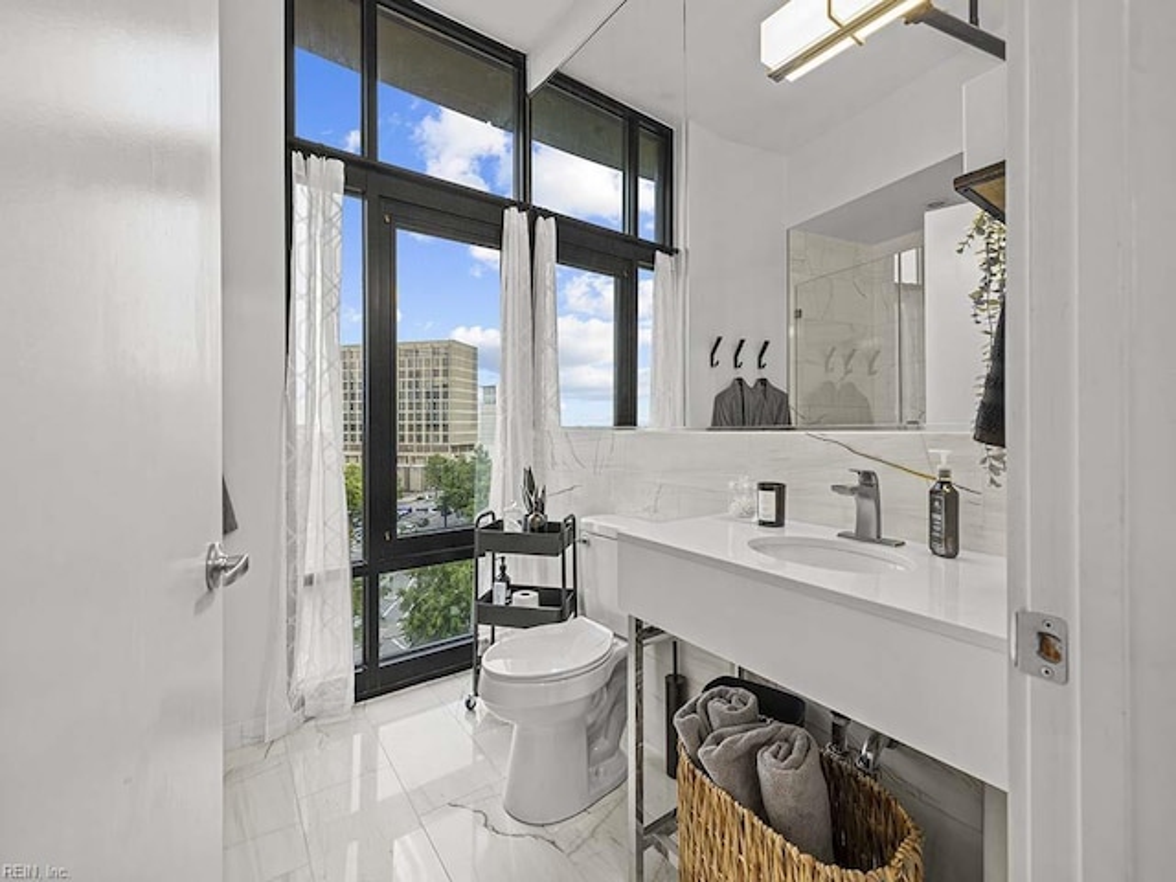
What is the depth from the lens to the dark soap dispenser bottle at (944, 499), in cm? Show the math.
Edge pixels: (944, 452), (944, 558)
Physical size parallel to the image plane ~ 21.6 cm
Size in pixels = 558 - 452 = 106 px
Focal length ~ 540 px
Distance from the camera = focal length * physical size / size in pixels = 540 * 21.6 / 106 = 110.0 cm
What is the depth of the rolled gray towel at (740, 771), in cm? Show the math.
Edge pixels: (764, 721), (764, 820)
Physical size parallel to the image plane ~ 20.0 cm
Size in pixels = 820 - 721 = 99 px
Distance from the camera = focal length * physical size / size in pixels = 540 * 20.0 / 99 = 109.1 cm
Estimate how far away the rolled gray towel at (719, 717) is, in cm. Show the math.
Edge pixels: (677, 746), (756, 698)
Physical size parallel to the image plane ~ 20.7 cm
Size in pixels = sqrt((756 - 677)**2 + (746 - 698)**2) = 92 px
Distance from the camera = focal length * physical size / size in pixels = 540 * 20.7 / 92 = 121.5 cm
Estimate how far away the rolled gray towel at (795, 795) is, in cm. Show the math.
Edge pixels: (795, 727), (818, 860)
Physical size parallel to the image plane ~ 25.5 cm
Size in pixels = sqrt((818 - 795)**2 + (860 - 727)**2) = 135 px
Distance from the camera = focal length * physical size / size in pixels = 540 * 25.5 / 135 = 102.0 cm
